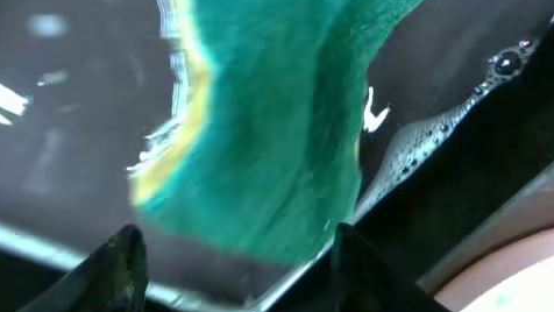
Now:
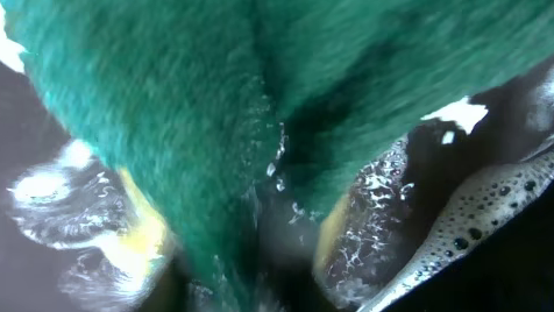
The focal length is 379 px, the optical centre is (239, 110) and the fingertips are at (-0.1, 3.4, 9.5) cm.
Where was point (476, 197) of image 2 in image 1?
[410, 140]
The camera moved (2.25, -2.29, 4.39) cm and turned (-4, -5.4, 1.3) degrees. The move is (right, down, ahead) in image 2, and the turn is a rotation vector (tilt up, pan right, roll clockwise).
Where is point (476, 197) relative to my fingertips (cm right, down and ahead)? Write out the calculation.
Same point in image 1: (410, 140)
Lens distortion: small
With the camera's turn undone = (410, 140) rotated by (4, 5.4, -1.3) degrees = (455, 110)
Disparity in y = 110 - 197 = -87 px
Pixels from centre = 110 - 110 = 0 px
Depth = (focal length × move down - pixels from centre × move ahead) / disparity = (379 × (-2.29) - 0 × 4.39) / (-87) = (-867.91 - 0) / (-87) = -867.91 / (-87) = 10.0 cm
Right of the camera = (x - centre x) × depth / focal length = (476 - 239) × 10.0 / 379 = 6.3 cm
Down from the camera = (y - centre y) × depth / focal length = (197 - 110) × 10.0 / 379 = 2.3 cm
From the fingertips = (right, down, depth) - fingertips = (6.3, 2.3, 10.0) - (-0.1, 3.4, 9.5) = (6.4, -1.1, 0.5) cm
Is that point where the fingertips would close? no
